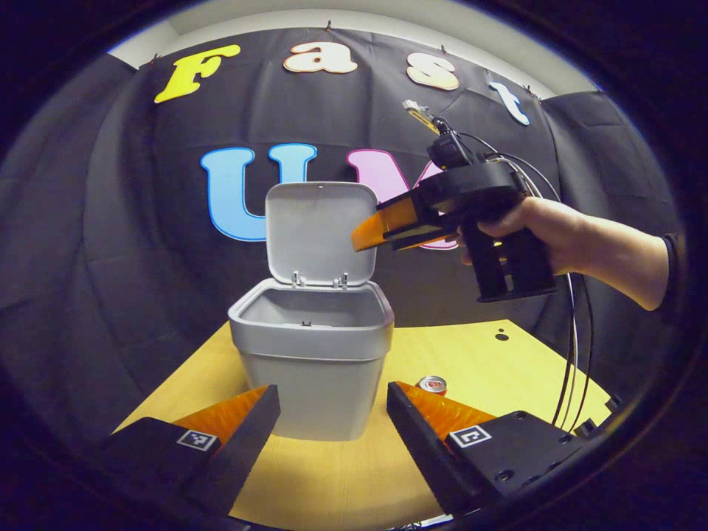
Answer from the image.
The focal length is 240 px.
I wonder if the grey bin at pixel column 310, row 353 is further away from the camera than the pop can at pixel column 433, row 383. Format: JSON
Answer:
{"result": false}
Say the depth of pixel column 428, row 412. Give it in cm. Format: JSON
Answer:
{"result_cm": 9.4}
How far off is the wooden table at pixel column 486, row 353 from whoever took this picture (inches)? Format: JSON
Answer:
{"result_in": 24.7}
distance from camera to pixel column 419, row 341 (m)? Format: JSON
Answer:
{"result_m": 0.722}
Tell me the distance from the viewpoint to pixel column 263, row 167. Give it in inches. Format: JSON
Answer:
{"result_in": 22.1}
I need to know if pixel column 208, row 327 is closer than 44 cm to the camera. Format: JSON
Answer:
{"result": false}
